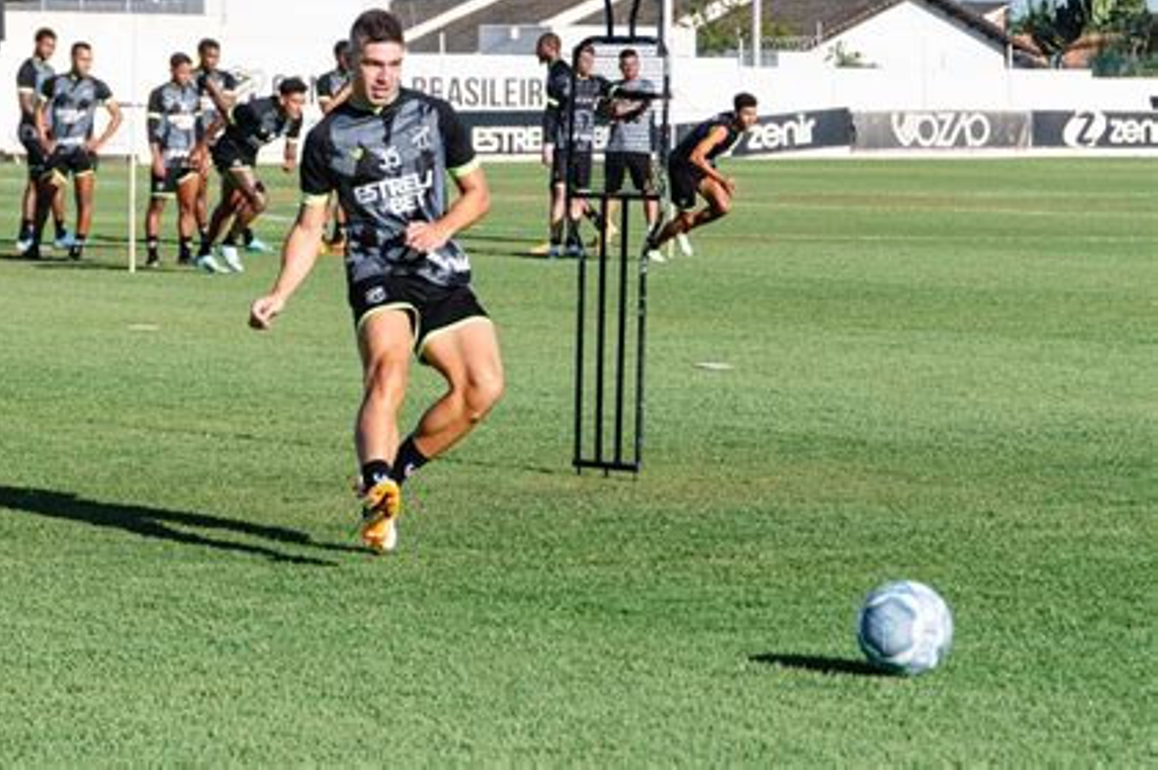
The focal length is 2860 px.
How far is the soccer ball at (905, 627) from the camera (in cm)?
821.1
